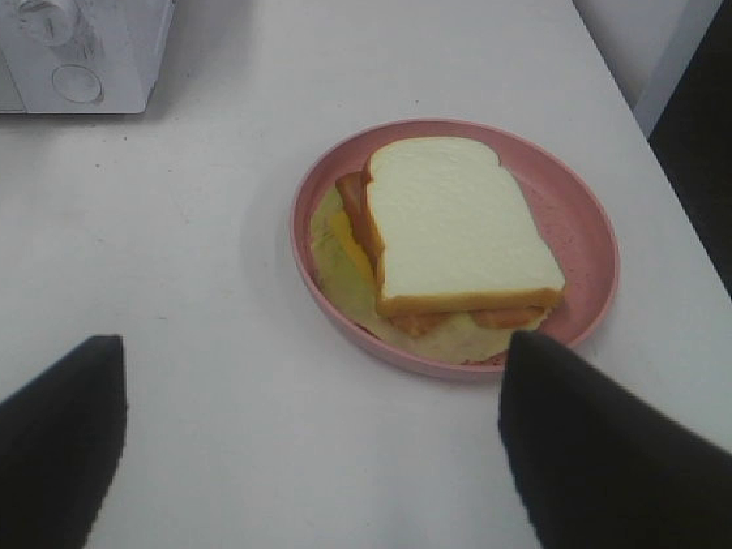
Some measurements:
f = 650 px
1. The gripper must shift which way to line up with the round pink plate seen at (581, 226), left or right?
right
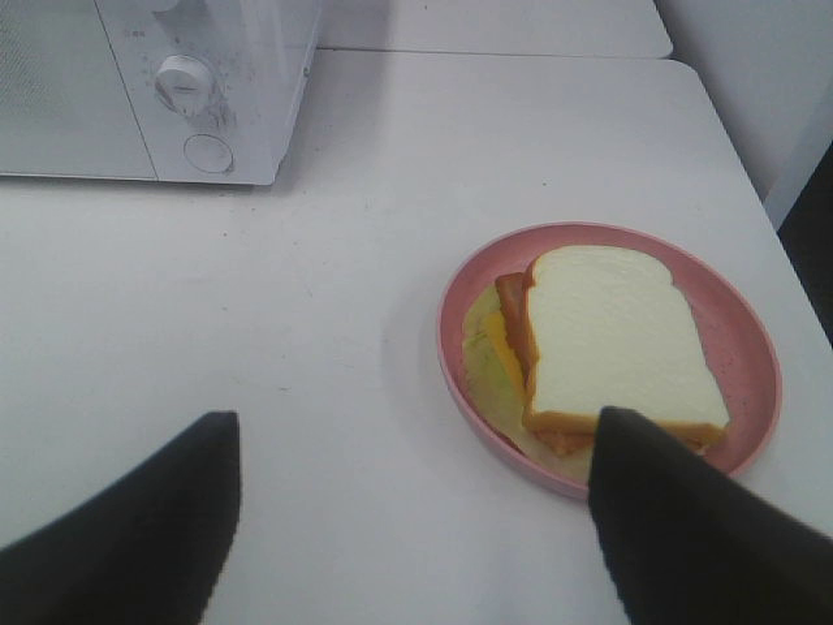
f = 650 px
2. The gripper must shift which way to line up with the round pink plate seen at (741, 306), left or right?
right
